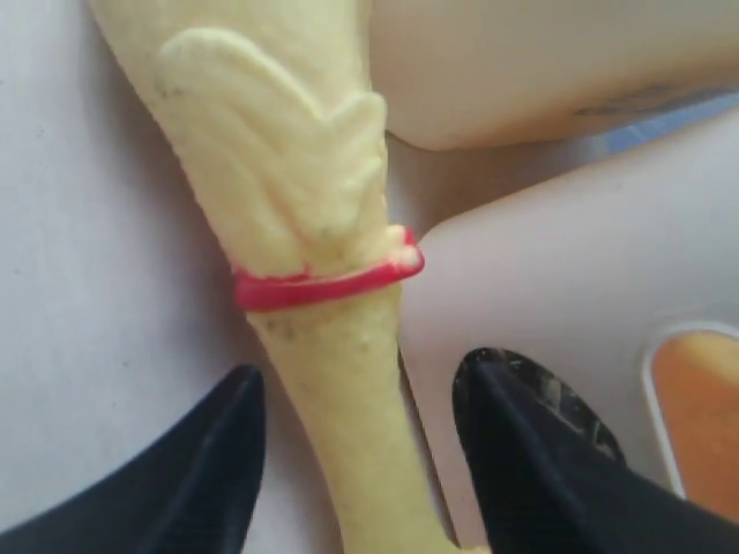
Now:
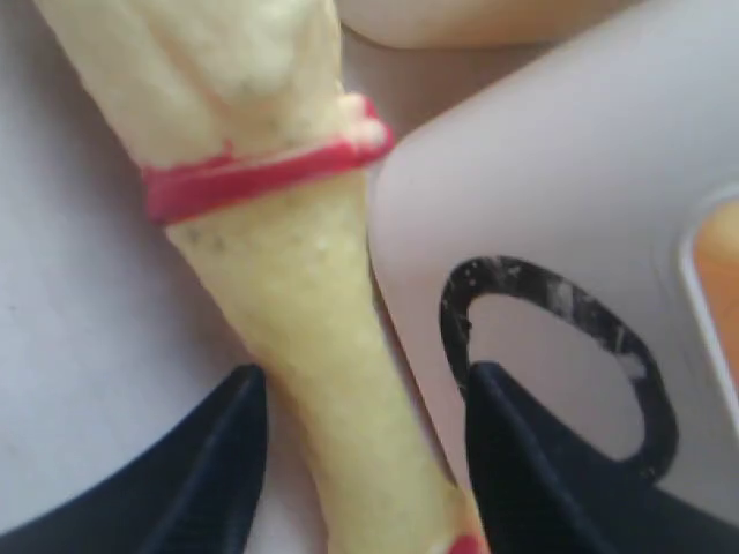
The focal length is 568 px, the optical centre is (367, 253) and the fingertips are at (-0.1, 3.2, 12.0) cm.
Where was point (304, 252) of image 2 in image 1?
[352, 343]
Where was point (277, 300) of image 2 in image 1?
[329, 379]
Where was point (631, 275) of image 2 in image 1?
[605, 380]
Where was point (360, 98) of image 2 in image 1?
[402, 228]
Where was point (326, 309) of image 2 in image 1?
[365, 390]
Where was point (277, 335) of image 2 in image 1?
[327, 407]
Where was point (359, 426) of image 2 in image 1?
[383, 486]
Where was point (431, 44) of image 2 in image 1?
[457, 148]
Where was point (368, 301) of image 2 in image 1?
[397, 384]
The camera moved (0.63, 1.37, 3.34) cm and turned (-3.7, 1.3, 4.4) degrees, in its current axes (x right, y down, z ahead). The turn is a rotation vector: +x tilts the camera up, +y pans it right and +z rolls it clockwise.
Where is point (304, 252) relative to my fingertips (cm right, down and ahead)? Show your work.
Match in image 1: (352, 343)
Lens distortion: small
Without the rotation = (352, 343) rotated by (3.7, -1.3, -4.4) degrees = (345, 307)
Parallax in y = 307 - 252 = 55 px
Pixels from centre = 307 - 253 = 54 px
Depth = (focal length * move down - pixels from centre * move ahead) / parallax = (568 * 1.37 - 54 * 3.34) / 55 = (778.16 - 180.36) / 55 = 597.8 / 55 = 10.9 cm
Right of the camera = (x - centre x) * depth / focal length = (304 - 367) * 10.9 / 568 = -1.2 cm
Down from the camera = (y - centre y) * depth / focal length = (252 - 253) * 10.9 / 568 = 0.0 cm
Offset = (right, down, depth) - fingertips = (-1.2, 0.0, 10.9) - (-0.1, 3.2, 12.0) = (-1.1, -3.2, -1.1) cm
If I closed now, would that point be between the fingertips? no
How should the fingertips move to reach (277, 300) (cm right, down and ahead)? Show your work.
Match in image 1: (329, 379)
Lens distortion: small
Without the rotation = (329, 379) rotated by (3.7, -1.3, -4.4) degrees = (325, 344)
Parallax in x = 325 - 277 = 48 px
Pixels from centre = 325 - 367 = -42 px
Depth = (focal length * move right - pixels from centre * move ahead) / parallax = (568 * 0.63 - (-42) * 3.34) / 48 = (357.84 - (-140.28)) / 48 = 498.12 / 48 = 10.4 cm
Right of the camera = (x - centre x) * depth / focal length = (277 - 367) * 10.4 / 568 = -1.6 cm
Down from the camera = (y - centre y) * depth / focal length = (300 - 253) * 10.4 / 568 = 0.9 cm
Offset = (right, down, depth) - fingertips = (-1.6, 0.9, 10.4) - (-0.1, 3.2, 12.0) = (-1.5, -2.3, -1.6) cm
If I closed now, would that point be between the fingertips? no
